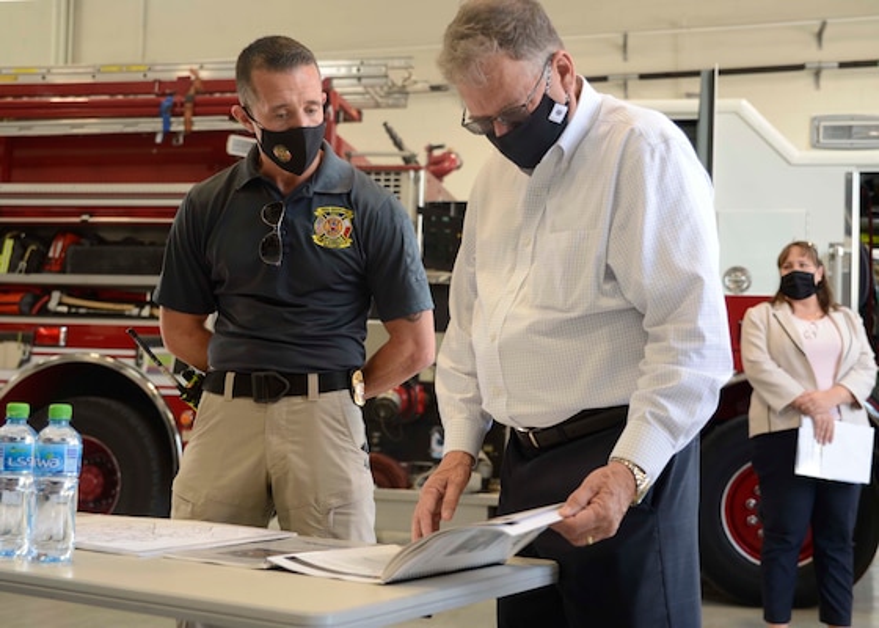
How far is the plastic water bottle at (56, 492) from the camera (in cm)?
180.4
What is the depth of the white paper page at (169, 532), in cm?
203.7
